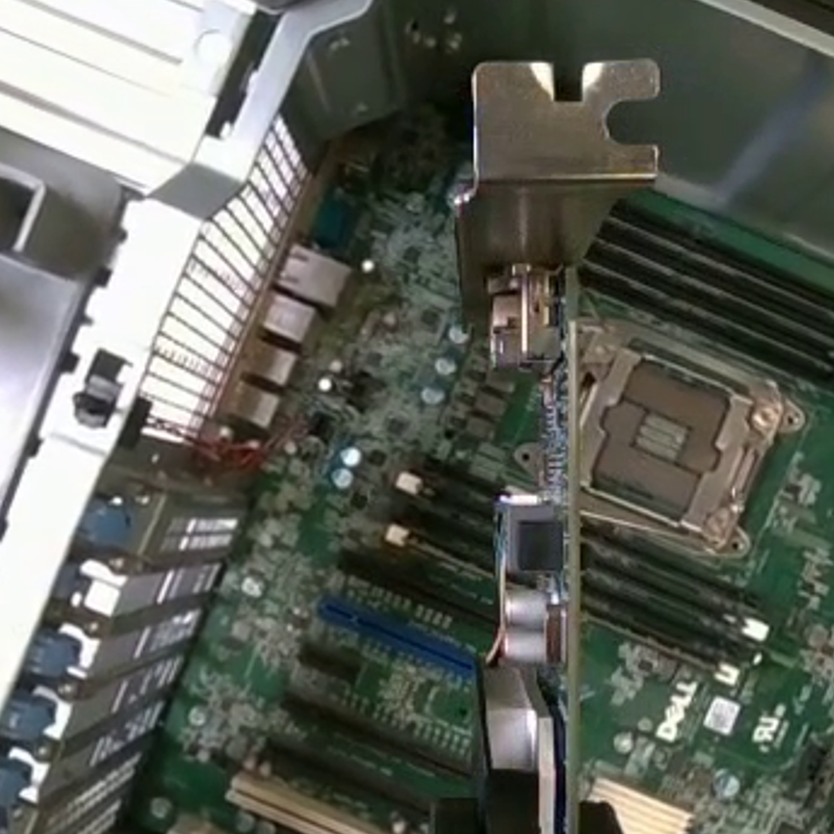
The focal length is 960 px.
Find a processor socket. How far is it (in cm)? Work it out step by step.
Pixel: (678, 424)
Opposite edges: (634, 518), (699, 354)
Size in the image = sqrt((699 - 634)**2 + (518 - 354)**2) = 176 px
Actual size ~ 7.2 cm
Depth = focal length * actual size / size in the image = 960 * 7.2 / 176 = 39.3 cm
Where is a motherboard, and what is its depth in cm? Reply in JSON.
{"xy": [806, 443], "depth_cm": 38.5}
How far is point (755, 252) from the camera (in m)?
0.384
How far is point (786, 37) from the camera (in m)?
0.248
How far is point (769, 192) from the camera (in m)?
0.349
